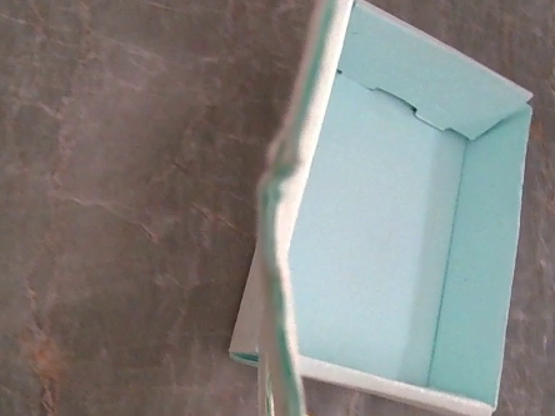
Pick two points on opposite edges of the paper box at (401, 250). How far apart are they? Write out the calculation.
Actual size ≈ 15.1 cm
Opposite edges: (384, 395), (427, 35)
Size in pixels = √((427 − 384)² + (395 − 35)²) = 363 px
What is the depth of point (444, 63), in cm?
21.6
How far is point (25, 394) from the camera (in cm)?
17.9
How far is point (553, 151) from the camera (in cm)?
29.0
